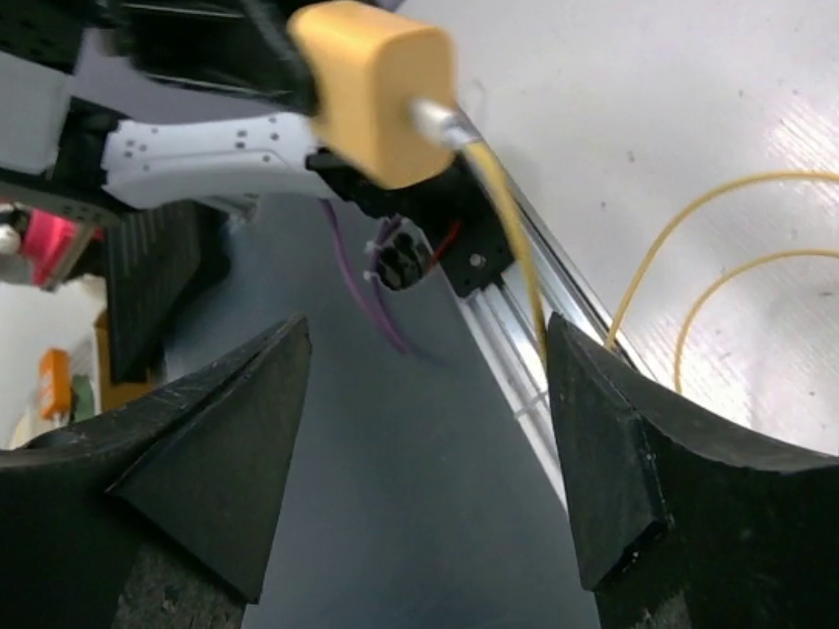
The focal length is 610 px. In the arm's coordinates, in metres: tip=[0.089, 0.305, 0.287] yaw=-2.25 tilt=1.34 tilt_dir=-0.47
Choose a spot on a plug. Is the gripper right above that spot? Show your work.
Plug: pixel (371, 91)
Spot straight below the gripper: (767, 428)
Error right in the picture: about 0.003 m
Error up in the picture: about 0.057 m
Picture right, in the arm's axes = (cos(yaw), sin(yaw)) = (cos(-2.25), sin(-2.25)) = (-0.628, -0.778)
Picture up, in the arm's axes = (-sin(yaw), cos(yaw)) = (0.778, -0.628)
Move = error right * picture right + error up * picture up = 0.003 * (-0.628, -0.778) + 0.057 * (0.778, -0.628) = (0.042, -0.038) m
Target = tip + move = (0.089, 0.305) + (0.042, -0.038) = (0.131, 0.267) m
Length of the move = sqrt(0.042^2 + (-0.038)^2) = 0.057 m
Lined up (within 0.02 m)? 0.057 >= 0.02, so no
